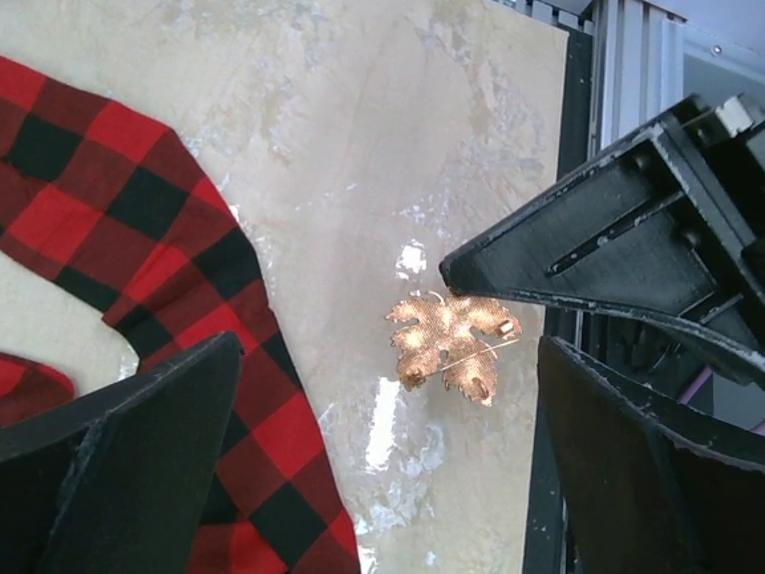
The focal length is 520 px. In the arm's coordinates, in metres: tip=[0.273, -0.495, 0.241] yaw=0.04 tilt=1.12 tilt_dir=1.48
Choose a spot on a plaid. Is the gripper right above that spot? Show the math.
Plaid: at (97, 201)
Where the gripper would land: (317, 374)
Gap right in the picture ≈ -0.146 m
Gap up in the picture ≈ 0.106 m
Picture right, in the arm's axes = (cos(yaw), sin(yaw)) = (cos(0.04), sin(0.04)) = (0.999, 0.040)
Picture up, in the arm's axes = (-sin(yaw), cos(yaw)) = (-0.040, 0.999)
Move = gap right × picture right + gap up × picture up = -0.146 × (0.999, 0.040) + 0.106 × (-0.040, 0.999) = (-0.150, 0.100) m
Target = tip + move = (0.273, -0.495) + (-0.150, 0.100) = (0.123, -0.395) m
Distance to move = √((-0.150)² + 0.100²) = 0.180 m
Lined up (within 0.02 m)? 0.180 ≥ 0.02, so no
